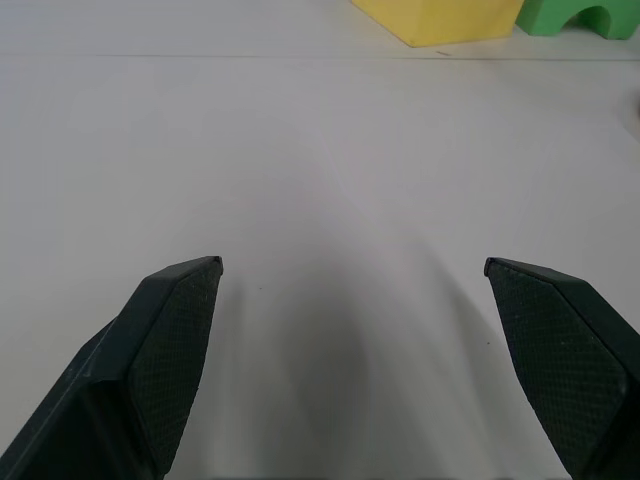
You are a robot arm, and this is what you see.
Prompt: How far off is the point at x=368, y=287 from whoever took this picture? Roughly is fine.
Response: About 6 inches from the camera.

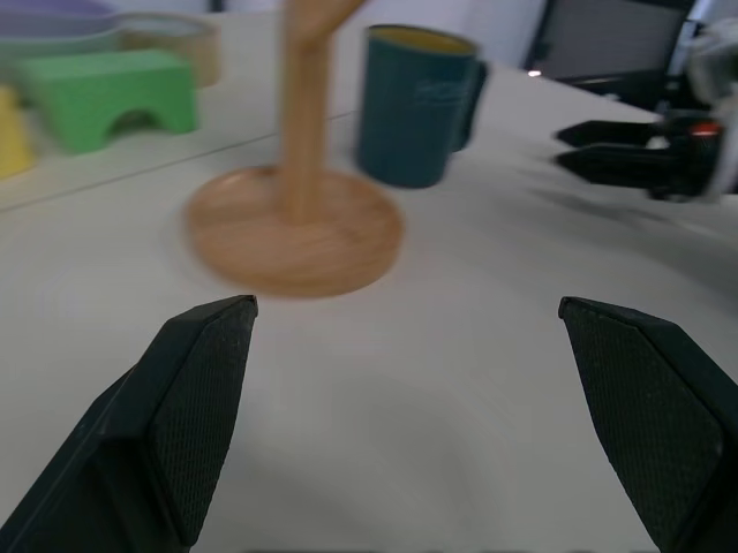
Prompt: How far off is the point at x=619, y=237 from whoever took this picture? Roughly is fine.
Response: About 13 inches from the camera.

